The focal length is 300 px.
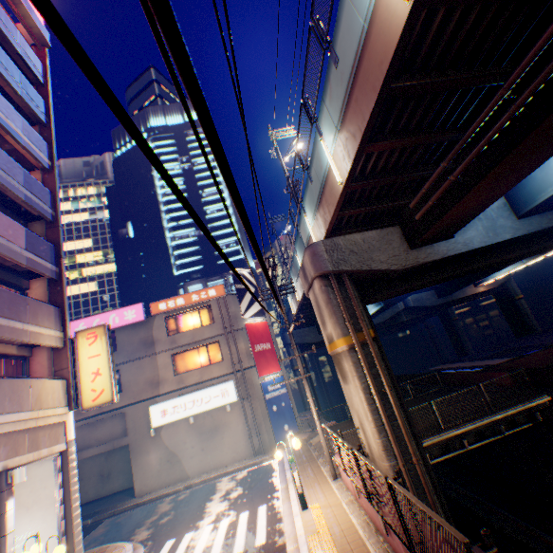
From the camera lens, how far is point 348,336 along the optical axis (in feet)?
40.6

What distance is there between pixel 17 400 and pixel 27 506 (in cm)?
464

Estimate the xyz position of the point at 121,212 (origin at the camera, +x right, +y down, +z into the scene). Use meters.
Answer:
(-29.63, -12.21, 58.44)

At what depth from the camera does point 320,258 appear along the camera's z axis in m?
12.9

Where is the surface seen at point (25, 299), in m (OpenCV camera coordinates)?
(-9.61, 0.86, 11.75)

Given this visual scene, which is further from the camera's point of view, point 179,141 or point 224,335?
point 179,141

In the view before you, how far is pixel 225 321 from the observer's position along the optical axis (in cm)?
2410

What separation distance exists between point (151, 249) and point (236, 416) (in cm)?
4246

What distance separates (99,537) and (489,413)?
774 inches

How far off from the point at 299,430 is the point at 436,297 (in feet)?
87.4

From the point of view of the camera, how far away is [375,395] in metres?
11.5

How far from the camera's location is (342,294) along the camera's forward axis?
12.9 metres

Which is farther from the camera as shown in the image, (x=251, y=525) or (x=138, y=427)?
(x=138, y=427)

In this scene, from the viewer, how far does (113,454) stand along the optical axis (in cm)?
2492

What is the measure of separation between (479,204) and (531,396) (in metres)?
9.93

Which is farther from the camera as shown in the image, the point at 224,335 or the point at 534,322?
the point at 534,322

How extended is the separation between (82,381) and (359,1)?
1565 cm

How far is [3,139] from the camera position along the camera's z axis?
1433 cm

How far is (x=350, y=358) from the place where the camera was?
12.2m

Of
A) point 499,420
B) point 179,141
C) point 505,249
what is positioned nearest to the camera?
point 499,420

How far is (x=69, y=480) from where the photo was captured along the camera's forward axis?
11.8m

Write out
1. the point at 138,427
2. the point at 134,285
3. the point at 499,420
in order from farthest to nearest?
the point at 134,285, the point at 138,427, the point at 499,420

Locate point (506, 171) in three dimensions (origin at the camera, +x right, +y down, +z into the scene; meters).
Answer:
(6.62, -3.03, 8.60)
